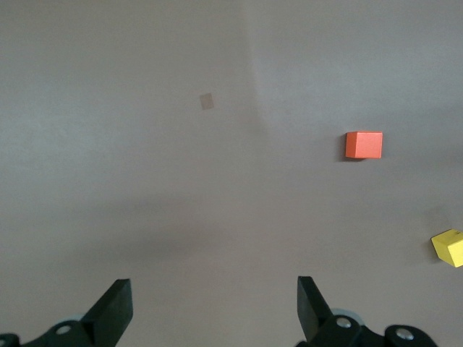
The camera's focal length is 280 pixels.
* **the orange block in-plane fingertip correction:** right by 250mm and up by 90mm
* **forward reach from the fingertips to the orange block:** 359mm
